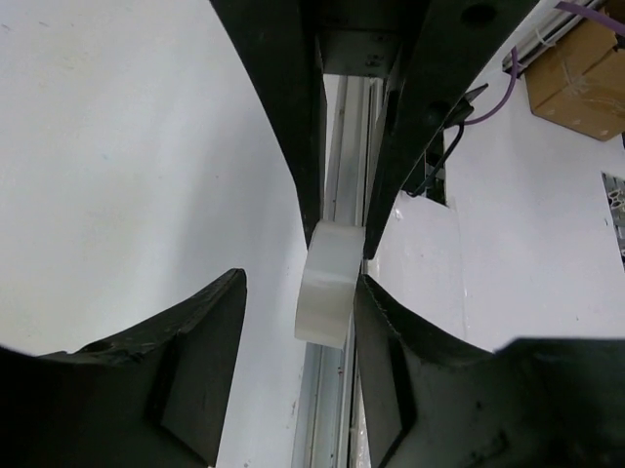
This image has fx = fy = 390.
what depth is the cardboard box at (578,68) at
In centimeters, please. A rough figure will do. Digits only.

65

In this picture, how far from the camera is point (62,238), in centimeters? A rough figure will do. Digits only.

37

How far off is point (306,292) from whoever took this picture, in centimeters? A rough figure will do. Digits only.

14

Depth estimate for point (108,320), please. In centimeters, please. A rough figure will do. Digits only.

36

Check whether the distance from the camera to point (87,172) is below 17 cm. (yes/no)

No.

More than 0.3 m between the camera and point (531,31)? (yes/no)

Yes.

